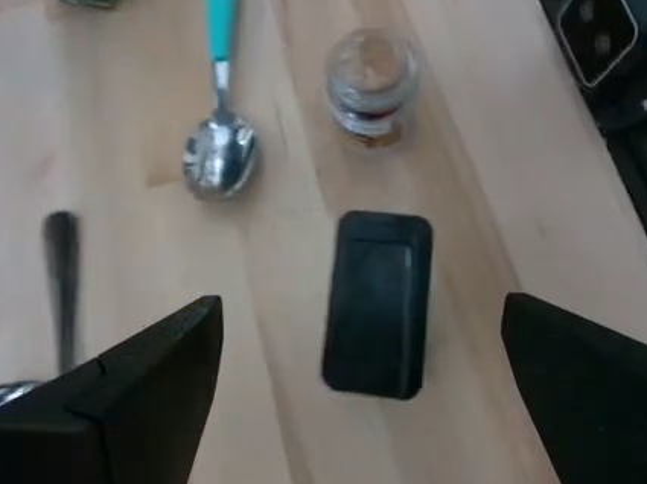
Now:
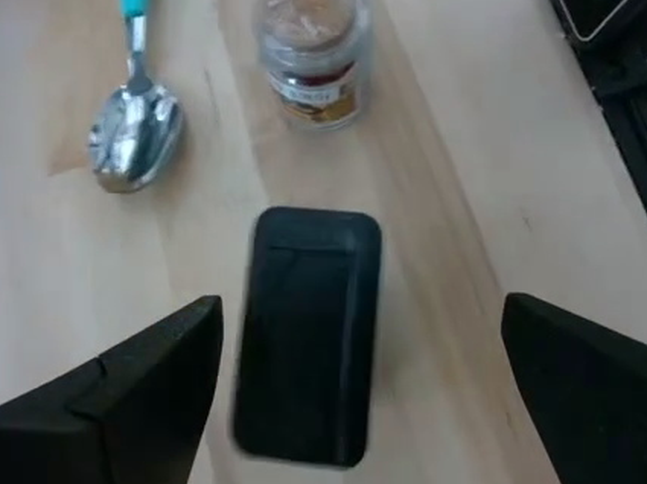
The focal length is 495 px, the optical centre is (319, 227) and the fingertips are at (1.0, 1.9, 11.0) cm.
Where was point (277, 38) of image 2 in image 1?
[346, 84]
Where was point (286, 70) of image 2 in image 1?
[350, 108]
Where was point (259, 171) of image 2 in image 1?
[320, 186]
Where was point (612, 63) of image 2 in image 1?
[613, 104]
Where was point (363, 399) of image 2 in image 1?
[420, 353]
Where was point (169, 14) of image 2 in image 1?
[247, 60]
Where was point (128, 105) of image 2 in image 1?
[215, 132]
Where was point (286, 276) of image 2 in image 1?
[362, 262]
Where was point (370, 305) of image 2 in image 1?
[425, 285]
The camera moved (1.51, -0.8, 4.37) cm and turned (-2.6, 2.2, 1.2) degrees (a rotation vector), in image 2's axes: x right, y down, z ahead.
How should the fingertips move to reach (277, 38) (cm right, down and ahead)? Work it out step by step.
In image 1: (346, 84)
Lens distortion: small
Corrected for the turn = (346, 84) rotated by (2.6, -2.2, -1.2) degrees = (324, 59)
Disparity in x = 324 - 277 = 47 px
Pixels from centre = 324 - 319 = 5 px
Depth = (focal length * move right - pixels from centre * move ahead) / disparity = (495 * 1.51 - 5 * 4.37) / 47 = (747.45 - 21.85) / 47 = 725.6 / 47 = 15.4 cm
Right of the camera = (x - centre x) * depth / focal length = (277 - 319) * 15.4 / 495 = -1.3 cm
Down from the camera = (y - centre y) * depth / focal length = (38 - 227) * 15.4 / 495 = -5.9 cm
Offset = (right, down, depth) - fingertips = (-1.3, -5.9, 15.4) - (1.0, 1.9, 11.0) = (-2.3, -7.8, 4.4) cm
Would the fingertips close on that exact spot? no
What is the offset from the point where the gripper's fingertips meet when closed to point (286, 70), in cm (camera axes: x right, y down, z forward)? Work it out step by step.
In image 1: (350, 108)
Lens distortion: small
Corrected for the turn = (350, 108) rotated by (2.6, -2.2, -1.2) degrees = (328, 84)
Disparity in x = 328 - 286 = 42 px
Pixels from centre = 328 - 319 = 9 px
Depth = (focal length * move right - pixels from centre * move ahead) / disparity = (495 * 1.51 - 9 * 4.37) / 42 = (747.45 - 39.33) / 42 = 708.12 / 42 = 16.9 cm
Right of the camera = (x - centre x) * depth / focal length = (286 - 319) * 16.9 / 495 = -1.1 cm
Down from the camera = (y - centre y) * depth / focal length = (70 - 227) * 16.9 / 495 = -5.4 cm
Offset = (right, down, depth) - fingertips = (-1.1, -5.4, 16.9) - (1.0, 1.9, 11.0) = (-2.1, -7.3, 5.9) cm
Would the fingertips close on that exact spot? no
